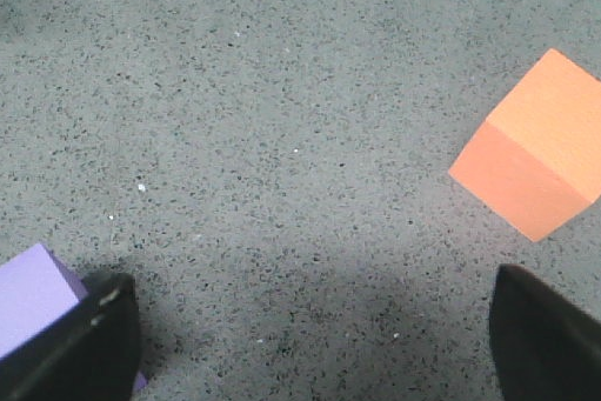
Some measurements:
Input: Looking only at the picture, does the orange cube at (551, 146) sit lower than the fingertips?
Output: no
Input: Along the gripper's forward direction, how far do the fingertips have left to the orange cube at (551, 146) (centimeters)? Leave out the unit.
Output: 15.6
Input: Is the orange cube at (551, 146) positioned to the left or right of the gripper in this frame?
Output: right
